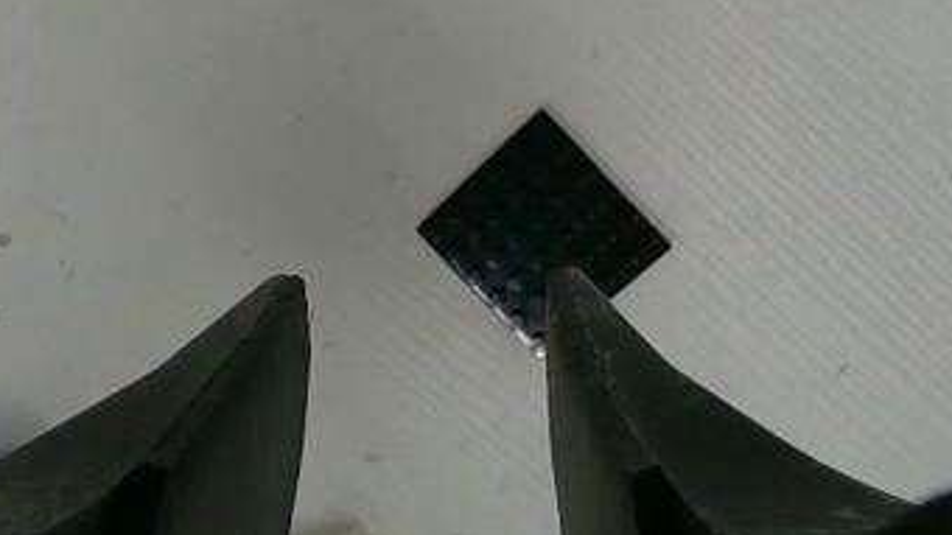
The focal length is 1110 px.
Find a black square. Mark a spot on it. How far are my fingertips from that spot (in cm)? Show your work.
Where the fingertips would meet: pixel (426, 300), depth ≈ 14.9 cm
Black square: pixel (544, 228), depth ≈ 28.6 cm
Ahead = object depth − fingertip depth = 28.6 − 14.9 = 13.7 cm
Right of the fingertips ≈ 2.6 cm
Down from the fingertips ≈ -0.1 cm
Straight-line distance = √(ahead² + right² + down²) = √(13.7² + 2.6² + (-0.1)²) = 13.9 cm
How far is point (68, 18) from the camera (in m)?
0.309
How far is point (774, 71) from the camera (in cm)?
26.3
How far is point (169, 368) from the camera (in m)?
0.108
